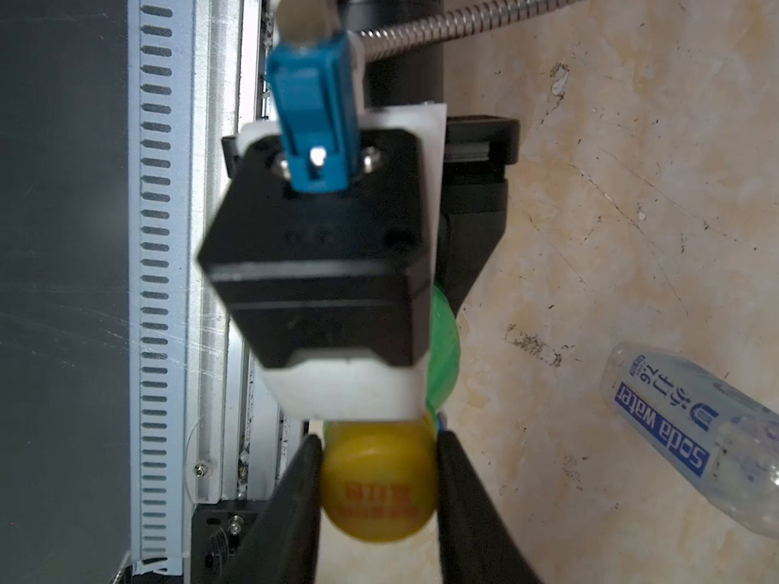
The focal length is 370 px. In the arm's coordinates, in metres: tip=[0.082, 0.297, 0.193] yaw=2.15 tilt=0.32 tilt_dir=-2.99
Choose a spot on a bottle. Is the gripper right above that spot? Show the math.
Bottle: at (760, 469)
Going straight down, the gripper lands at: (382, 460)
Offset right in the image: about 0.216 m
Offset up in the image: about -0.075 m
Image right, in the arm's axes = (cos(yaw), sin(yaw)) = (cos(2.15), sin(2.15)) = (-0.547, 0.837)
Image up, in the arm's axes = (-sin(yaw), cos(yaw)) = (-0.837, -0.547)
Move = offset right * image right + offset up * image up = 0.216 * (-0.547, 0.837) + (-0.075) * (-0.837, -0.547) = (-0.055, 0.222) m
Target = tip + move = (0.082, 0.297) + (-0.055, 0.222) = (0.027, 0.519) m
Length of the move = sqrt((-0.055)^2 + 0.222^2) = 0.229 m
Lined up (within 0.02 m)? 0.229 >= 0.02, so no
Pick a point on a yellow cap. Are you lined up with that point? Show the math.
Yellow cap: at (378, 459)
Going straight down, the gripper lands at: (382, 460)
Offset right in the image: about -0.003 m
Offset up in the image: about 0.009 m
Image right, in the arm's axes = (cos(yaw), sin(yaw)) = (cos(2.15), sin(2.15)) = (-0.547, 0.837)
Image up, in the arm's axes = (-sin(yaw), cos(yaw)) = (-0.837, -0.547)
Move = offset right * image right + offset up * image up = -0.003 * (-0.547, 0.837) + 0.009 * (-0.837, -0.547) = (-0.006, -0.007) m
Target = tip + move = (0.082, 0.297) + (-0.006, -0.007) = (0.076, 0.290) m
Length of the move = sqrt((-0.006)^2 + (-0.007)^2) = 0.009 m
Lined up (within 0.02 m)? 0.009 < 0.02, so yes
